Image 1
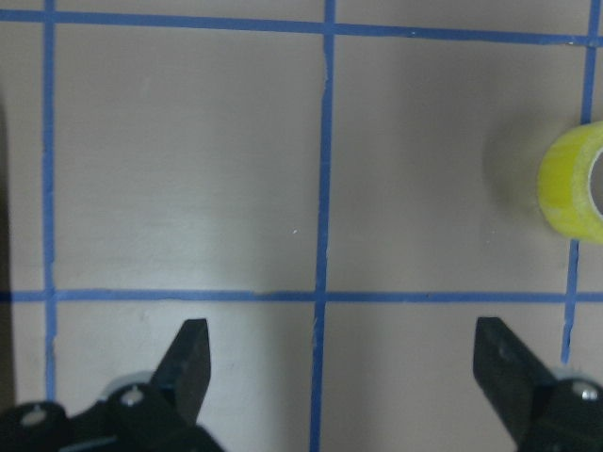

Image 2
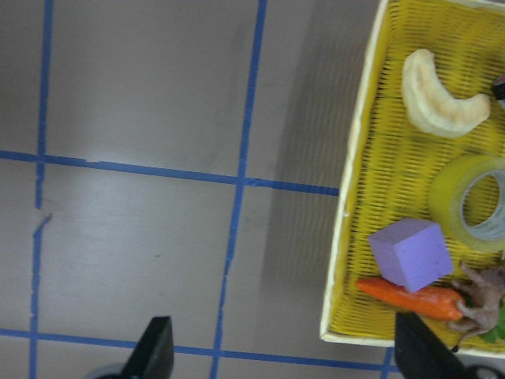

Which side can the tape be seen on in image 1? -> Right
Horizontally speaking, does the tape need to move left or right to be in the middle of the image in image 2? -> Left
